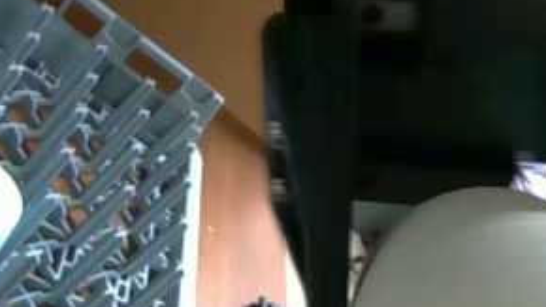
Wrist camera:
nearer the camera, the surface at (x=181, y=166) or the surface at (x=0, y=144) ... the surface at (x=0, y=144)
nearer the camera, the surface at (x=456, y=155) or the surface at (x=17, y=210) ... the surface at (x=456, y=155)
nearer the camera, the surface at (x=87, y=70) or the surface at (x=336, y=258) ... the surface at (x=336, y=258)
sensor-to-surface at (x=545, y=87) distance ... 14.8 centimeters
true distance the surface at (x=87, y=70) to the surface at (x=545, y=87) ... 52.8 centimeters
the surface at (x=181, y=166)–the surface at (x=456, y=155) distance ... 50.2 centimeters
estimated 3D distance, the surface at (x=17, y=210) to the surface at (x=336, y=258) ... 29.3 centimeters
